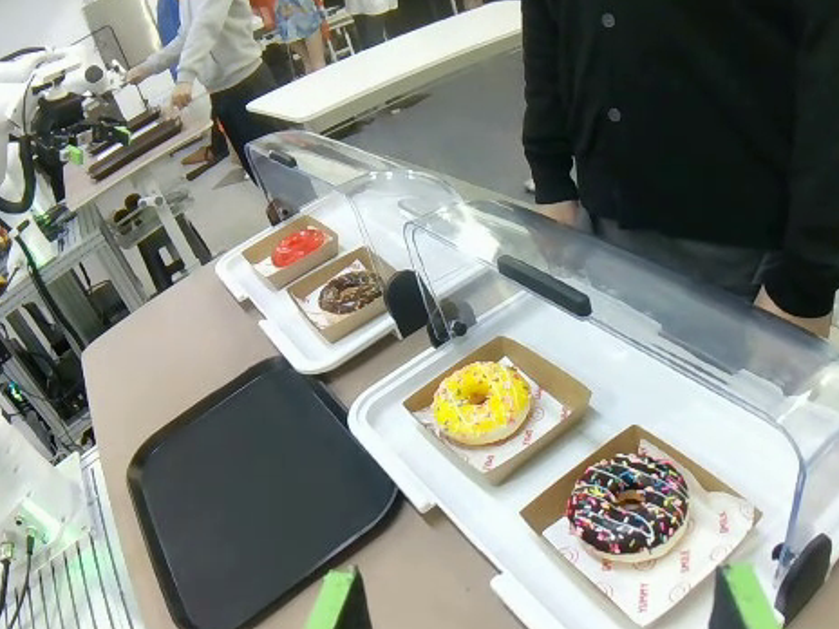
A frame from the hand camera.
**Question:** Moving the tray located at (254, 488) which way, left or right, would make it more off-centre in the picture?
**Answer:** Left.

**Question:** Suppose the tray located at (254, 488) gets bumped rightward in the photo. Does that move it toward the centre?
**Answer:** Yes.

